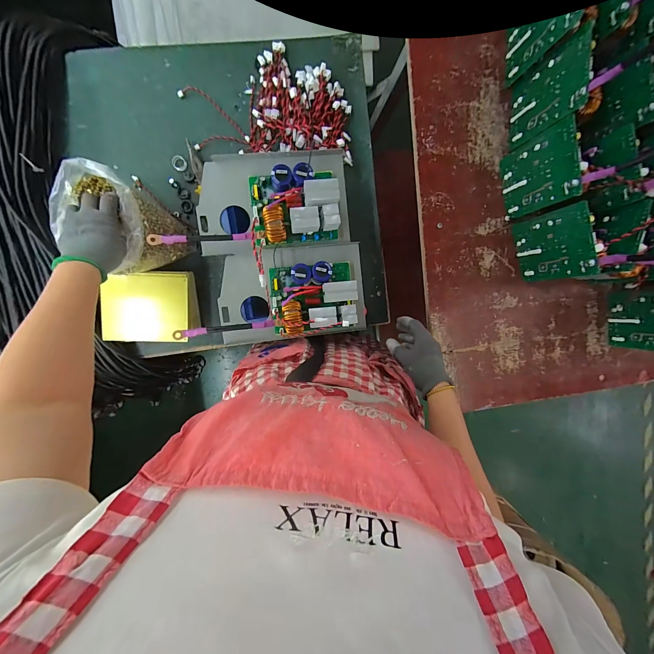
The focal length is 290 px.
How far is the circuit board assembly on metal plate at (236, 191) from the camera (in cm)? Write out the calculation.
Opposite edges: (196, 206), (346, 195)
Actual size ≈ 25.7 cm
Apparent size = √((346 − 196)² + (206 − 195)²) = 150 px
Depth = focal length × actual size / apparent size = 290 × 25.7 / 150 = 49.7 cm
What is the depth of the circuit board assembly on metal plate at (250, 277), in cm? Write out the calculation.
Opposite edges: (216, 303), (364, 307)
Actual size ≈ 26.9 cm
Apparent size = √((364 − 216)² + (307 − 303)²) = 148 px
Depth = focal length × actual size / apparent size = 290 × 26.9 / 148 = 52.7 cm
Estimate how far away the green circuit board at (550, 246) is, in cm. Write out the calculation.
Opposite edges: (515, 251), (595, 235)
Actual size ≈ 15.0 cm
Apparent size = √((595 − 515)² + (251 − 235)²) = 82 px
Depth = focal length × actual size / apparent size = 290 × 15.0 / 82 = 53.0 cm
